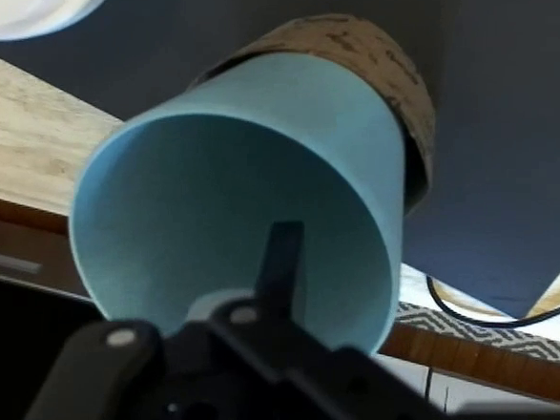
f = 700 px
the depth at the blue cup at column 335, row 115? 7 inches
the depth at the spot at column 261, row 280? 5 inches
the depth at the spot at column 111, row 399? 4 inches
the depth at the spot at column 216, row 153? 10 inches
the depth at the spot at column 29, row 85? 23 inches
